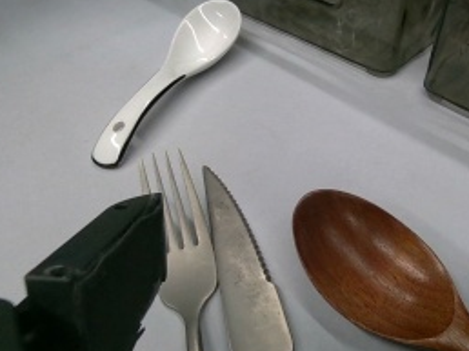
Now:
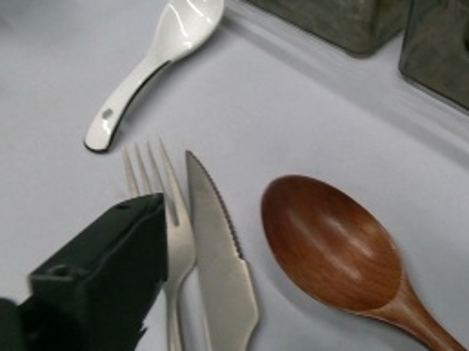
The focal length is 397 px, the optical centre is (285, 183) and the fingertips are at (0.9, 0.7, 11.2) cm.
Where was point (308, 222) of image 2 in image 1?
[344, 241]
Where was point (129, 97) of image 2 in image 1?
[142, 110]
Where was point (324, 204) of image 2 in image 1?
[361, 221]
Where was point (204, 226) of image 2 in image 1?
[226, 246]
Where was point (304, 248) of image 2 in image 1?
[341, 269]
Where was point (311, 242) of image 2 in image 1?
[348, 263]
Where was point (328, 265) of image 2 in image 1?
[369, 289]
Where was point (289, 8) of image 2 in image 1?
[308, 27]
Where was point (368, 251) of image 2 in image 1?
[413, 273]
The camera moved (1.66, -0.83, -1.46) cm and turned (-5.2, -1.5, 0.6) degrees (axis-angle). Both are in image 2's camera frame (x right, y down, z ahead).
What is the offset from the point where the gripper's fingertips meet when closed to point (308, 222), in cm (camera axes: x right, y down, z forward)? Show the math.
In image 1: (344, 241)
Lens distortion: small
Without the rotation = (344, 241) rotated by (5.2, 1.5, -0.6) degrees = (355, 204)
Shift in x = 355 − 308 = 47 px
Pixels from centre = 355 − 285 = 70 px
Depth = (focal length × move right − pixels from centre × move ahead) ÷ shift = (397 × 1.66 − 70 × (-1.46)) ÷ 47 = (659.02 − (-102.2)) ÷ 47 = 761.22 ÷ 47 = 16.2 cm
Right of the camera = (x − centre x) × depth ÷ focal length = (308 − 285) × 16.2 ÷ 397 = 0.9 cm
Down from the camera = (y − centre y) × depth ÷ focal length = (222 − 183) × 16.2 ÷ 397 = 1.6 cm
From the fingertips = (right, down, depth) − fingertips = (0.9, 1.6, 16.2) − (0.9, 0.7, 11.2) = (0.0, 0.9, 5.0) cm
Is that point where the fingertips would close? no
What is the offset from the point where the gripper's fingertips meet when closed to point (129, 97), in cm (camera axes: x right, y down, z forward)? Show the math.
In image 1: (142, 110)
Lens distortion: small
Without the rotation = (142, 110) rotated by (5.2, 1.5, -0.6) degrees = (150, 74)
Shift in y = 74 − 97 = -23 px
Pixels from centre = 74 − 183 = -109 px
Depth = (focal length × move down − pixels from centre × move ahead) ÷ shift = (397 × (-0.83) − (-109) × (-1.46)) ÷ (-23) = (-329.51 − 159.14) ÷ (-23) = -488.65 ÷ (-23) = 21.2 cm
Right of the camera = (x − centre x) × depth ÷ focal length = (129 − 285) × 21.2 ÷ 397 = -8.3 cm
Down from the camera = (y − centre y) × depth ÷ focal length = (97 − 183) × 21.2 ÷ 397 = -4.6 cm
From the fingertips = (right, down, depth) − fingertips = (-8.3, -4.6, 21.2) − (0.9, 0.7, 11.2) = (-9.2, -5.3, 10.0) cm
Is that point where the fingertips would close? no
